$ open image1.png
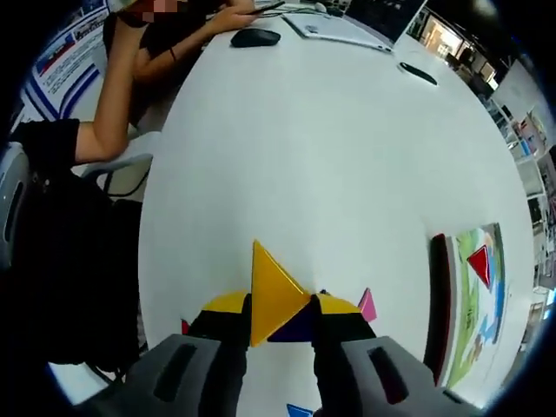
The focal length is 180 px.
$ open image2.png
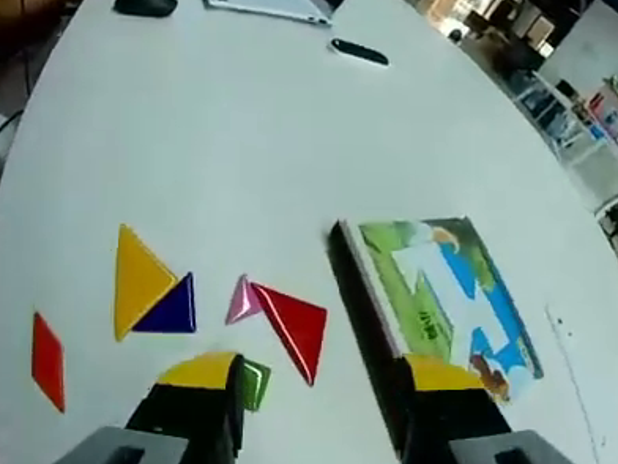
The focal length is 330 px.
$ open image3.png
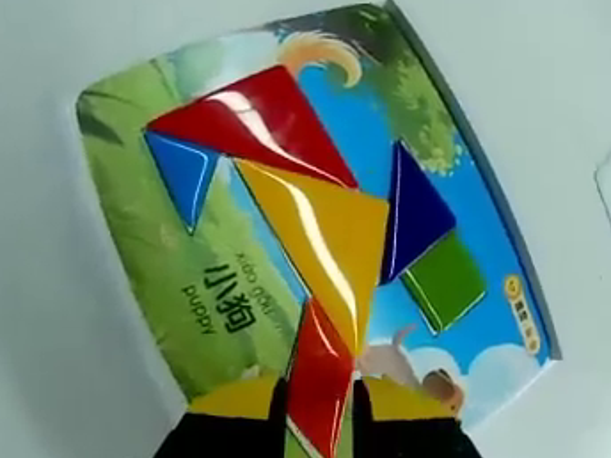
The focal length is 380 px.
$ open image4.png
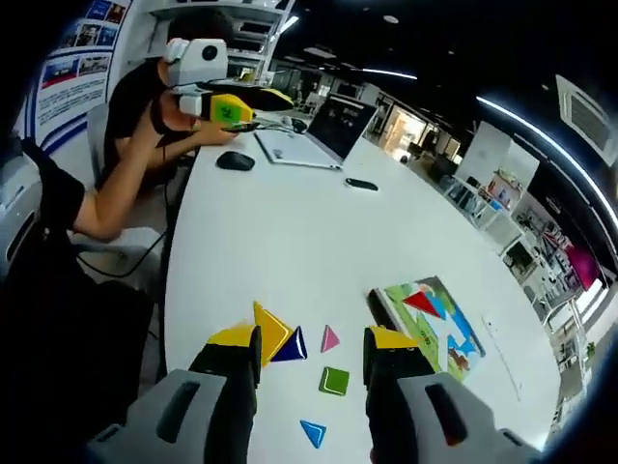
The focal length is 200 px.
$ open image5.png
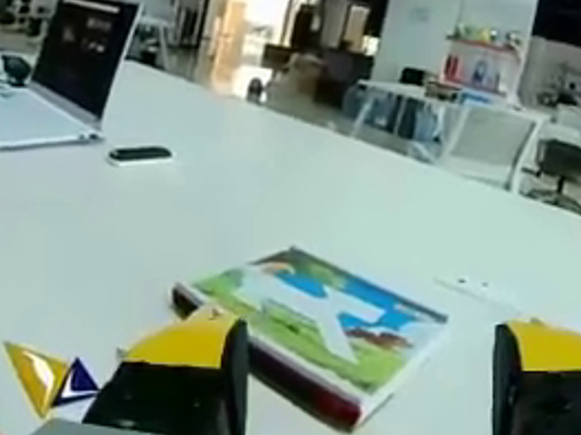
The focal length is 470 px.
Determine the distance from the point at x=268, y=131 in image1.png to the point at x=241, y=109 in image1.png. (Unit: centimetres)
Straight line: 4.9 centimetres.
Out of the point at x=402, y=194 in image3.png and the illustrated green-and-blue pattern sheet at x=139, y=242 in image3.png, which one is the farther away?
I'd go with the point at x=402, y=194 in image3.png.
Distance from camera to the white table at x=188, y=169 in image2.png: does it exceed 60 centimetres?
Nope
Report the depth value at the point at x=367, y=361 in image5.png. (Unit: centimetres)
Estimated at 37.4 centimetres.
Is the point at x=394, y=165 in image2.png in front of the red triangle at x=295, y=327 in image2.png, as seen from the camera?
Nope
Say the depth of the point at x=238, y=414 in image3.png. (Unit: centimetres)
Its depth is about 8.2 centimetres.
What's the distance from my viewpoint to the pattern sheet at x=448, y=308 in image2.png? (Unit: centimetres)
About 26.3 centimetres.
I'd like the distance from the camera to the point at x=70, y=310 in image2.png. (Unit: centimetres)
I'd say 16.8 centimetres.
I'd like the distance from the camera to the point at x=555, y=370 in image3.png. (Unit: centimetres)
Approximately 18.2 centimetres.
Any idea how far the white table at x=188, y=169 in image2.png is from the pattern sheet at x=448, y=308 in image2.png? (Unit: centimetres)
Roughly 25.0 centimetres.
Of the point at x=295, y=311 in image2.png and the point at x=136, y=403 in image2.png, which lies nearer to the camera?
The point at x=136, y=403 in image2.png is closer.
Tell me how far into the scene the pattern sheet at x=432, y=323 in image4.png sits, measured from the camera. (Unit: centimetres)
About 25.4 centimetres from the camera.
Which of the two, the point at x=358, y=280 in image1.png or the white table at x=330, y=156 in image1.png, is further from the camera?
Looks like the white table at x=330, y=156 in image1.png.
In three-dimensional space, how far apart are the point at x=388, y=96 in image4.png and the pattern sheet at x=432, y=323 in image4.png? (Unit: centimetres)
That's roughly 589.2 centimetres.
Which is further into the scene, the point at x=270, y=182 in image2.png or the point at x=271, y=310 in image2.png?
The point at x=270, y=182 in image2.png is the farther one.
